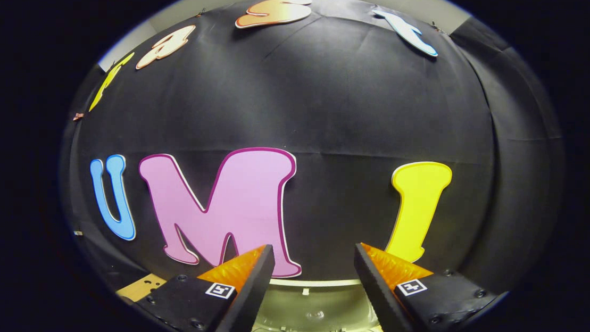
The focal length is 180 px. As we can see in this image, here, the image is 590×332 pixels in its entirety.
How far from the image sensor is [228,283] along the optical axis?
7.3 cm

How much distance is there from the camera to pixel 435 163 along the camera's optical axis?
250 millimetres

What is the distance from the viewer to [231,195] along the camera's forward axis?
0.880ft

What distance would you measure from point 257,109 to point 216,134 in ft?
0.27

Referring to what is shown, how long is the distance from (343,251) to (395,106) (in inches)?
12.49

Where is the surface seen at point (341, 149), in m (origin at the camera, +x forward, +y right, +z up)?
(0.260, 0.072, 0.030)

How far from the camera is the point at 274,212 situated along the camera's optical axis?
0.27 meters

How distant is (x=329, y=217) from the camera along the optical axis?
0.888 feet

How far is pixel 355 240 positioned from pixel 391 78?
0.36 m

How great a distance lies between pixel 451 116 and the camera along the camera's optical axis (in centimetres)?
24.4

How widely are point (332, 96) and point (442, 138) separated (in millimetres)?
247

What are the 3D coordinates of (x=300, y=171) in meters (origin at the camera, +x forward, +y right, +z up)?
(0.265, 0.009, -0.010)

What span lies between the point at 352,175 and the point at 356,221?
3.66 inches

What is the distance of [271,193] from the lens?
0.27 metres

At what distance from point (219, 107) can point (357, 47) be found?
0.969ft

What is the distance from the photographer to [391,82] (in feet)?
0.82

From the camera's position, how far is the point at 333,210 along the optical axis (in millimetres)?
269

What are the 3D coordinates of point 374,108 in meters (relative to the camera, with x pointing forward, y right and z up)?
(0.253, 0.131, 0.113)
